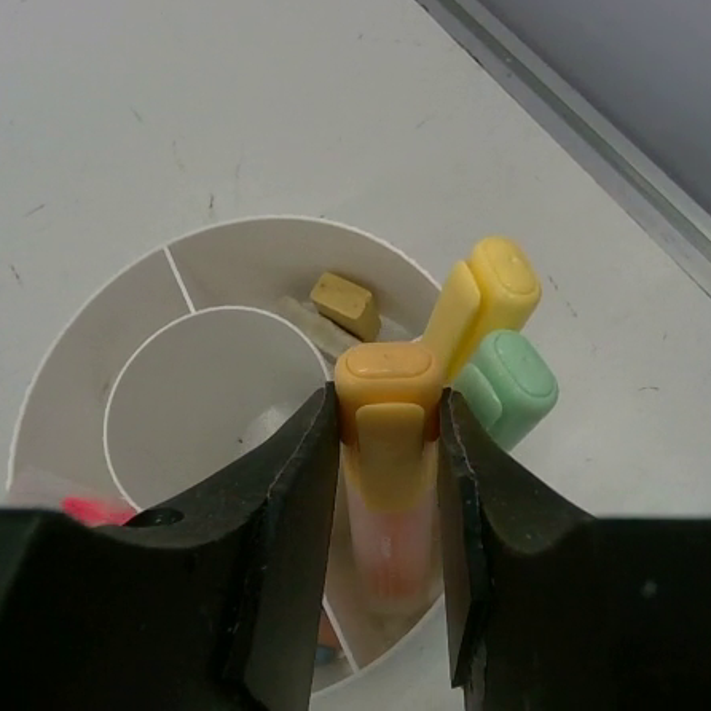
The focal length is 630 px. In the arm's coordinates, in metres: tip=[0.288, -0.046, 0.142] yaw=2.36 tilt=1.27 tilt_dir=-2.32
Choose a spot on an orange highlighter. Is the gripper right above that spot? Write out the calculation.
Orange highlighter: at (389, 383)
Spot straight below the gripper: (390, 407)
Error right in the image ≈ 0.004 m
Error up in the image ≈ -0.001 m
Image right, in the arm's axes = (cos(yaw), sin(yaw)) = (cos(2.36), sin(2.36)) = (-0.710, 0.704)
Image up, in the arm's axes = (-sin(yaw), cos(yaw)) = (-0.704, -0.710)
Move = error right × image right + error up × image up = 0.004 × (-0.710, 0.704) + (-0.001) × (-0.704, -0.710) = (-0.002, 0.004) m
Target = tip + move = (0.288, -0.046) + (-0.002, 0.004) = (0.286, -0.042) m
Length of the move = √((-0.002)² + 0.004²) = 0.004 m
Lined up (within 0.02 m)? 0.004 < 0.02, so yes
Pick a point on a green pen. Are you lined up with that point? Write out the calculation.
Green pen: at (506, 383)
Spot straight below the gripper: (390, 407)
Error right in the image ≈ 0.028 m
Error up in the image ≈ 0.005 m
Image right, in the arm's axes = (cos(yaw), sin(yaw)) = (cos(2.36), sin(2.36)) = (-0.710, 0.704)
Image up, in the arm's axes = (-sin(yaw), cos(yaw)) = (-0.704, -0.710)
Move = error right × image right + error up × image up = 0.028 × (-0.710, 0.704) + 0.005 × (-0.704, -0.710) = (-0.023, 0.016) m
Target = tip + move = (0.288, -0.046) + (-0.023, 0.016) = (0.265, -0.030) m
Length of the move = √((-0.023)² + 0.016²) = 0.028 m
Lined up (within 0.02 m)? 0.028 ≥ 0.02, so no
